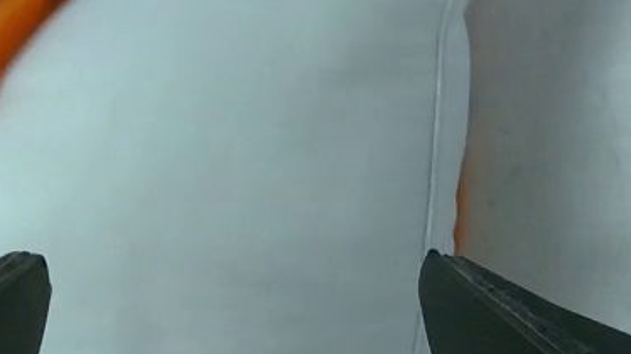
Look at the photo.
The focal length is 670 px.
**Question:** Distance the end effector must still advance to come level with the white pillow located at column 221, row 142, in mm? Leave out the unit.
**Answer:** 83

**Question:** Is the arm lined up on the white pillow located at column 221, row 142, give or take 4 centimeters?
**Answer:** No

